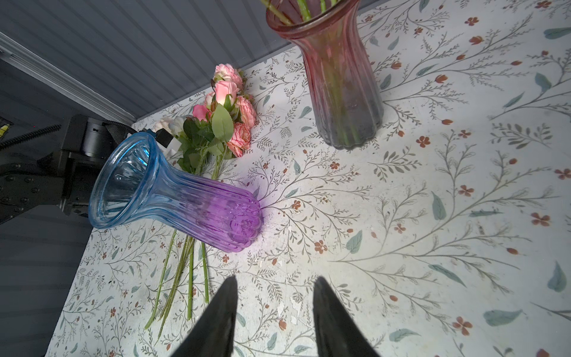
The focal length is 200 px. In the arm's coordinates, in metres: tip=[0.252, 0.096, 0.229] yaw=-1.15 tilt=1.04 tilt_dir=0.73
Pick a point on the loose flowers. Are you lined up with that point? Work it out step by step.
Loose flowers: pixel (227, 87)
Going straight down, the gripper lands at: (348, 288)
Error right in the picture ≈ -0.163 m
Error up in the picture ≈ 0.341 m
Picture right, in the arm's axes = (cos(yaw), sin(yaw)) = (cos(-1.15), sin(-1.15)) = (0.408, -0.913)
Picture up, in the arm's axes = (-sin(yaw), cos(yaw)) = (0.913, 0.408)
Move = error right · picture right + error up · picture up = -0.163 · (0.408, -0.913) + 0.341 · (0.913, 0.408) = (0.245, 0.288) m
Target = tip + move = (0.252, 0.096) + (0.245, 0.288) = (0.497, 0.384) m
Distance to move = √(0.245² + 0.288²) = 0.378 m
Lined up (within 0.02 m)? 0.378 ≥ 0.02, so no
